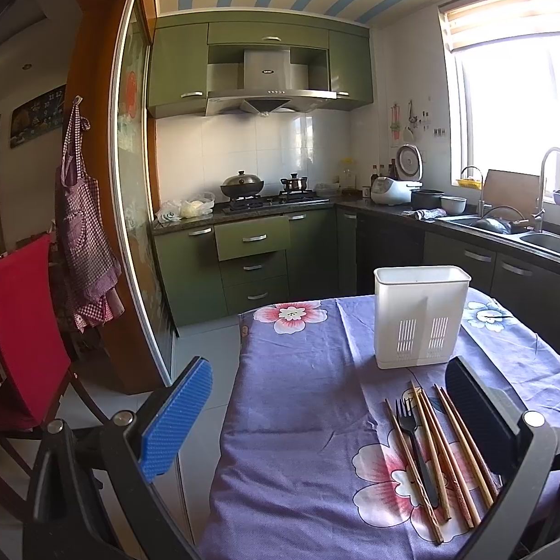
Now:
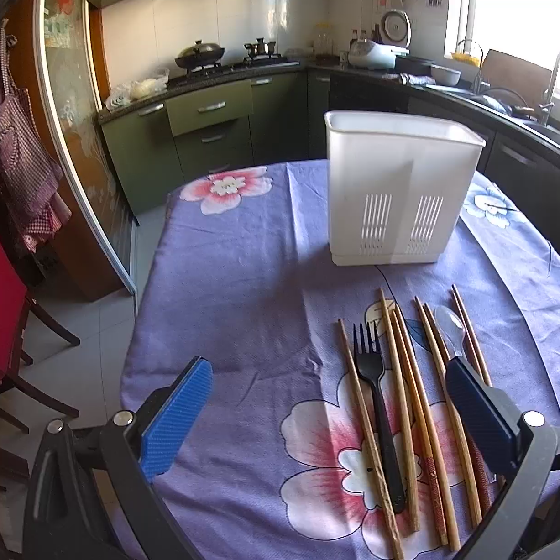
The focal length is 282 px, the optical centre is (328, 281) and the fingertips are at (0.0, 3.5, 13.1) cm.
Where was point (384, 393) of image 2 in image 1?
[418, 438]
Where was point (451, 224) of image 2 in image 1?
[455, 335]
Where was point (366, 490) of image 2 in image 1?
[411, 495]
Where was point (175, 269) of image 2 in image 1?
[264, 369]
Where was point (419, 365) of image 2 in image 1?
[439, 422]
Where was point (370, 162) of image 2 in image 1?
[402, 301]
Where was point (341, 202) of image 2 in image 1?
[385, 327]
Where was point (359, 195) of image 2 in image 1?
[396, 321]
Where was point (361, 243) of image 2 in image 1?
[397, 353]
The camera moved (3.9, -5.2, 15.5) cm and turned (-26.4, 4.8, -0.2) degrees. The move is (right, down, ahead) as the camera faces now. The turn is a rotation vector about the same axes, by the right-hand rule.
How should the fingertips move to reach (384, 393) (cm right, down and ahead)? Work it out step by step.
Match in image 1: (418, 438)
Lens distortion: too large to triangulate
Depth by eye ≈ 22.3 cm
Right of the camera ≈ 4.8 cm
Down from the camera ≈ 9.6 cm
From the fingertips = (right, down, depth) - fingertips = (4.8, 9.6, 22.3) - (0.0, 3.5, 13.1) = (4.8, 6.1, 9.2) cm
Between the fingers? no
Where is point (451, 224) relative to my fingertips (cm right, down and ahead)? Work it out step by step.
Match in image 1: (455, 335)
Lens distortion: too large to triangulate
Depth by eye ≈ 27.6 cm
Right of the camera ≈ 13.1 cm
Down from the camera ≈ -6.1 cm
From the fingertips = (right, down, depth) - fingertips = (13.1, -6.1, 27.6) - (0.0, 3.5, 13.1) = (13.1, -9.6, 14.5) cm
Between the fingers? no
